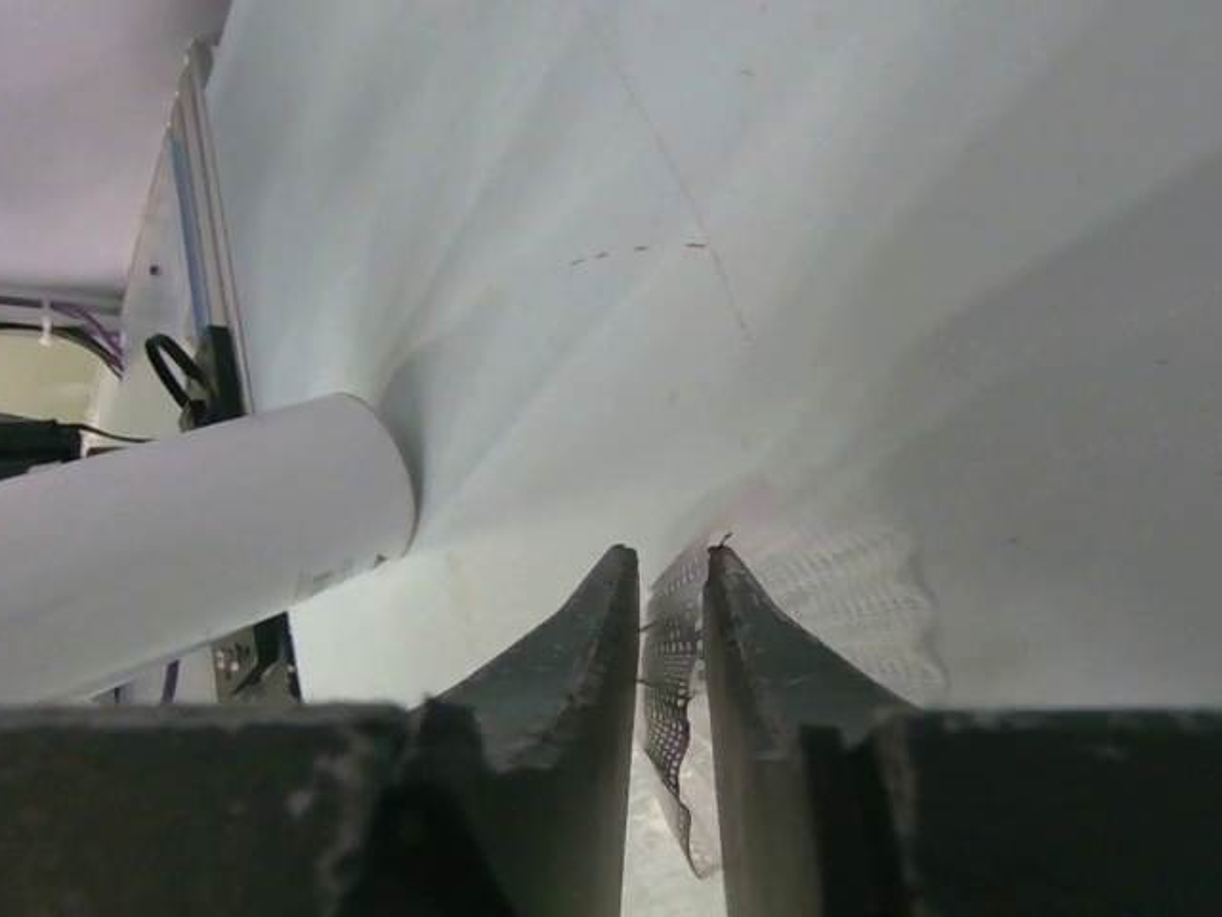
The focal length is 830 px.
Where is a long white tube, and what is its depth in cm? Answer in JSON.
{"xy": [54, 577], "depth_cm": 21.3}
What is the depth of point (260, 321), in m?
0.424
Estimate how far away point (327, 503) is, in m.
0.264
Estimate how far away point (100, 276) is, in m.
0.686
